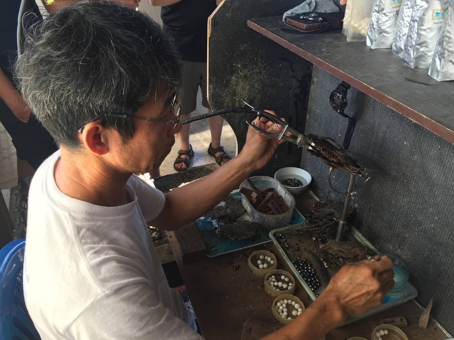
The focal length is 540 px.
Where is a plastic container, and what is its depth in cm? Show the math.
Location: (265, 217)
Opposite edges: (252, 176), (282, 226)
Size in pixels = √((282 − 252)² + (226 − 176)²) = 58 px
Actual size ≈ 13.7 cm
Distance = focal length × actual size / size in pixels = 540 × 13.7 / 58 = 127.6 cm
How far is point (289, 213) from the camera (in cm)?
124.6
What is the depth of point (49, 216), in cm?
86.4
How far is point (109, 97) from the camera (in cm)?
82.0
